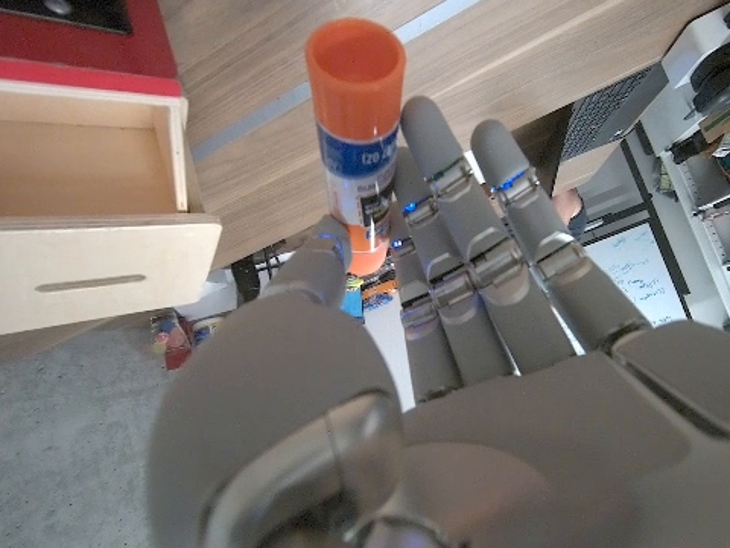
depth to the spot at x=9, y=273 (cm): 22.9
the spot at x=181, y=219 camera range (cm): 24.3
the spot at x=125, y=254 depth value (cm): 25.3
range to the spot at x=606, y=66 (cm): 43.2
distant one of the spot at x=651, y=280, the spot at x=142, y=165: spot at x=651, y=280
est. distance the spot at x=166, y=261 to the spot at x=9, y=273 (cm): 7.7
